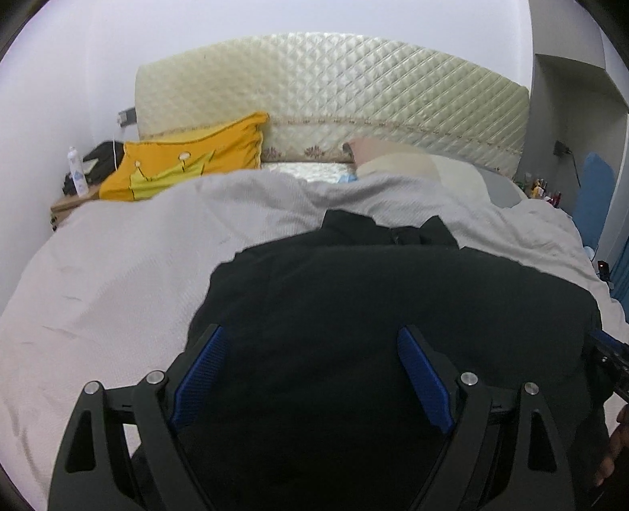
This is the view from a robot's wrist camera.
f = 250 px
In the depth comparison of the spot at pixel (150, 285) and the spot at pixel (256, 179), the closer one is the spot at pixel (150, 285).
In the depth comparison of the spot at pixel (445, 411) and the spot at pixel (278, 48), the closer one is the spot at pixel (445, 411).
